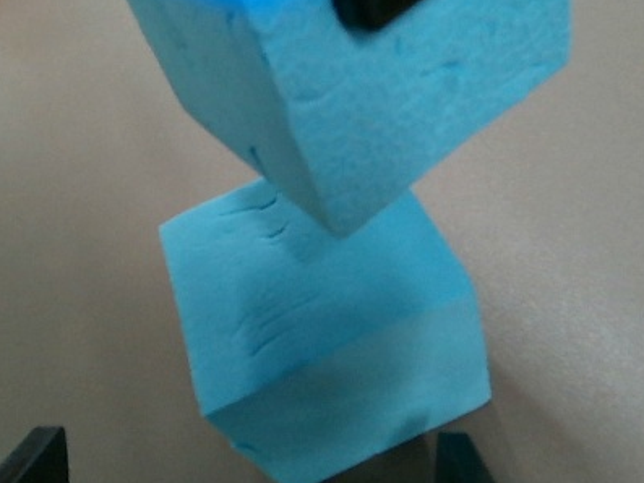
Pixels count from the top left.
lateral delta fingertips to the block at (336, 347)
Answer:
Right by 1.8 cm.
